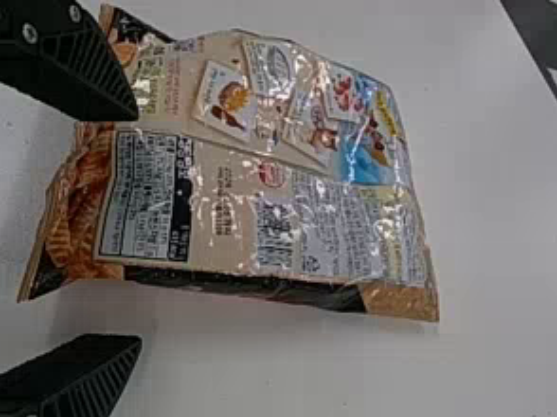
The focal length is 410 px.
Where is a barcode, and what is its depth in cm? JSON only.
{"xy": [273, 213], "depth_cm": 20.1}
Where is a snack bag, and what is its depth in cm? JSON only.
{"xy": [239, 194], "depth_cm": 19.4}
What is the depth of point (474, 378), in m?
0.245
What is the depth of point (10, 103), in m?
0.221
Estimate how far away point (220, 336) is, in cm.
20.3
